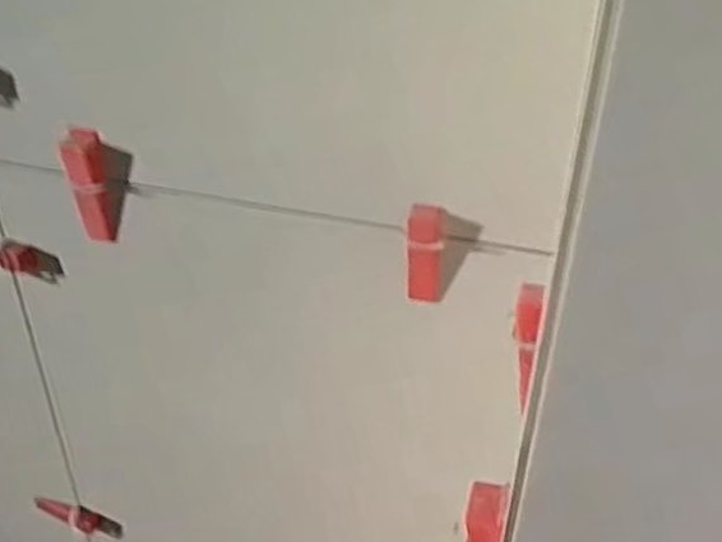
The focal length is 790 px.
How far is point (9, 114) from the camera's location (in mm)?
571

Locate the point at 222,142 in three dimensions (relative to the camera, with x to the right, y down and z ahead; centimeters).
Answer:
(-9.5, -8.9, 55.4)

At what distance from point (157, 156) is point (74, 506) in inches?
17.03

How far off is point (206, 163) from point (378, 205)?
129mm

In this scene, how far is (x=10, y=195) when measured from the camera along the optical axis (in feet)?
2.04

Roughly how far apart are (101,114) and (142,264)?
189 millimetres

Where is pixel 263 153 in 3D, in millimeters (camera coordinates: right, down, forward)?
(-66, -81, 551)

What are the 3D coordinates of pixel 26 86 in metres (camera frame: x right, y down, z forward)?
(-0.230, -0.127, 0.563)

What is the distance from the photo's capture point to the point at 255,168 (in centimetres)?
55.8

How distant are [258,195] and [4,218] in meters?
0.21

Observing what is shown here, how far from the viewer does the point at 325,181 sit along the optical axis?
0.55 meters

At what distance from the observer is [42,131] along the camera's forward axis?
0.58 m

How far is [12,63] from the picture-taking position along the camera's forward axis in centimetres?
55.8

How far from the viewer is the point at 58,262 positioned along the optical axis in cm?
64.9

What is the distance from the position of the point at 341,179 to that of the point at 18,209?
0.26 meters

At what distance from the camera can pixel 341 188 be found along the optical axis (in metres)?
0.55

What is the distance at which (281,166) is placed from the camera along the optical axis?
553 mm
